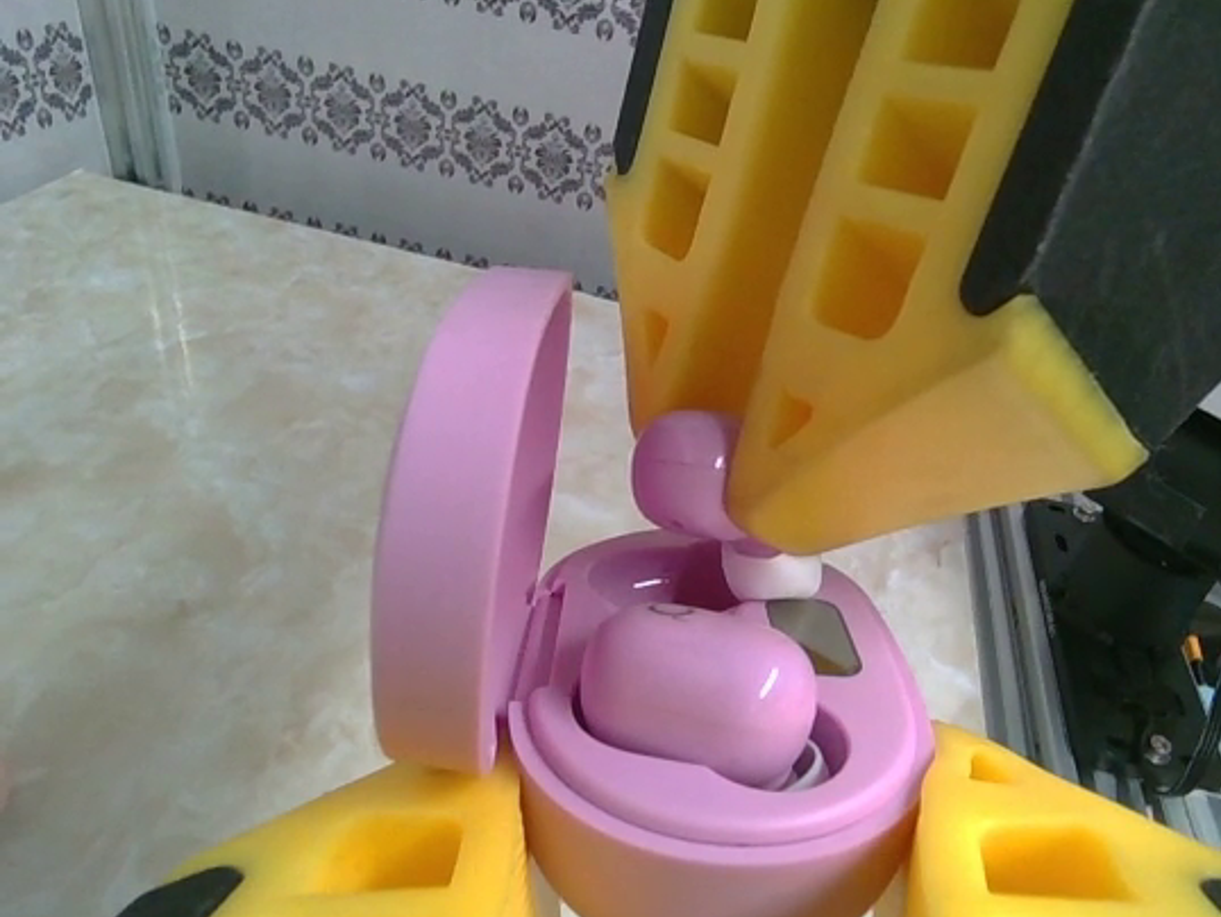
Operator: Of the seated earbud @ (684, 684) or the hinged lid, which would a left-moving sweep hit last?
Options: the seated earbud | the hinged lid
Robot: the hinged lid
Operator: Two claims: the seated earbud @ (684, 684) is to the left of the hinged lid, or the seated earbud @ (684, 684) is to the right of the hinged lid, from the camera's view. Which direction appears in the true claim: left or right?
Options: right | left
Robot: right
